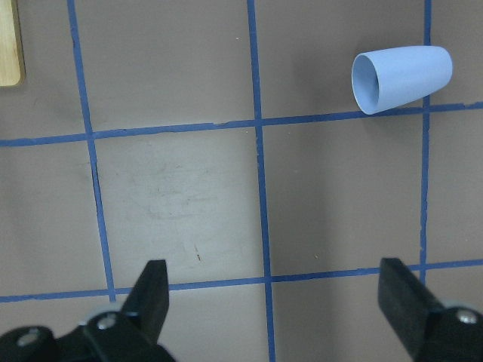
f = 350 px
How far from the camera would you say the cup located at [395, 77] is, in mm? around 426 mm
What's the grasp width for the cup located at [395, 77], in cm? around 7 cm
